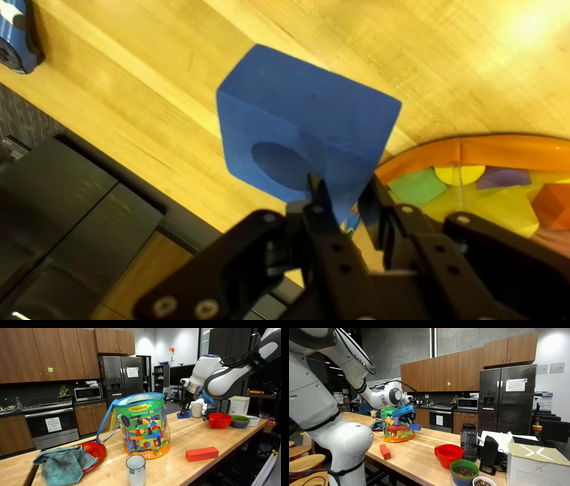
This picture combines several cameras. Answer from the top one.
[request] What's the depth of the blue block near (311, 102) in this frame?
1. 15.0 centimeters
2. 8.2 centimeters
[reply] 1. 15.0 centimeters
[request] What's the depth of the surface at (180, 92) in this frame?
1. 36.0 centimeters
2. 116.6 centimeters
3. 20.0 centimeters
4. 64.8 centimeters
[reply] 1. 36.0 centimeters
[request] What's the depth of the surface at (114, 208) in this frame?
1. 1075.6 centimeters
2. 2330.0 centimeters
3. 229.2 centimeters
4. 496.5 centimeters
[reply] 3. 229.2 centimeters
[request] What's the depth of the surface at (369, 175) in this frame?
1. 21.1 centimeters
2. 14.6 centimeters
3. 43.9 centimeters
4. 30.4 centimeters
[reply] 2. 14.6 centimeters
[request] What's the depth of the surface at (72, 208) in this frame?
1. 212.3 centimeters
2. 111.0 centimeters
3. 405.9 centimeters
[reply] 1. 212.3 centimeters
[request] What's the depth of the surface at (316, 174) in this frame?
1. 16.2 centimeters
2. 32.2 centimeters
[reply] 1. 16.2 centimeters
